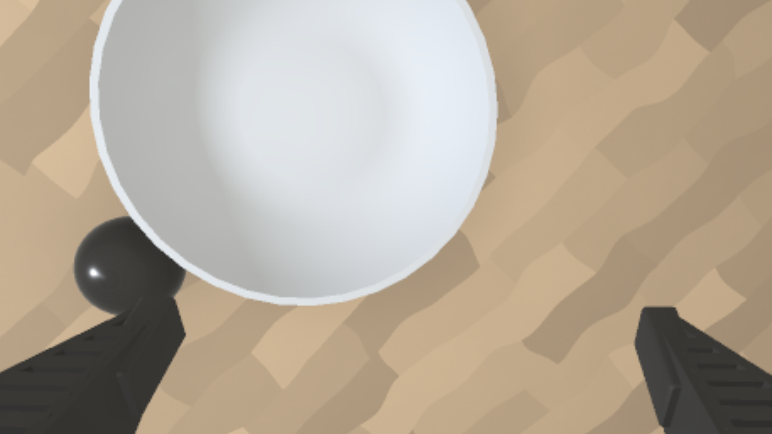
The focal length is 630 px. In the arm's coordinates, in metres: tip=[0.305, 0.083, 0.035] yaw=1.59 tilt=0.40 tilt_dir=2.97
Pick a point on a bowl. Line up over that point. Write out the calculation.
Bowl: at (293, 100)
Where the gripper would land: (411, 213)
Offset right in the picture ≈ -0.048 m
Offset up in the picture ≈ 0.044 m
Picture right, in the arm's axes = (cos(yaw), sin(yaw)) = (cos(1.59), sin(1.59)) = (-0.019, 1.000)
Picture up, in the arm's axes = (-sin(yaw), cos(yaw)) = (-1.000, -0.019)
Move = offset right × picture right + offset up × picture up = -0.048 × (-0.019, 1.000) + 0.044 × (-1.000, -0.019) = (-0.043, -0.049) m
New position = tip + move = (0.305, 0.083) + (-0.043, -0.049) = (0.262, 0.034) m
Length of the move = √((-0.043)² + (-0.049)²) = 0.065 m
Lined up to begin with (within 0.02 m)? 0.065 ≥ 0.02, so no
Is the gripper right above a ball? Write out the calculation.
Ball: at (124, 267)
Where the gripper would land: (411, 213)
Offset right in the picture ≈ -0.105 m
Offset up in the picture ≈ -0.017 m
Picture right, in the arm's axes = (cos(yaw), sin(yaw)) = (cos(1.59), sin(1.59)) = (-0.019, 1.000)
Picture up, in the arm's axes = (-sin(yaw), cos(yaw)) = (-1.000, -0.019)
Move = offset right × picture right + offset up × picture up = -0.105 × (-0.019, 1.000) + (-0.017) × (-1.000, -0.019) = (0.019, -0.105) m
New position = tip + move = (0.305, 0.083) + (0.019, -0.105) = (0.324, -0.022) m
Length of the move = √(0.019² + (-0.105)²) = 0.107 m
Lined up (within 0.02 m)? 0.107 ≥ 0.02, so no
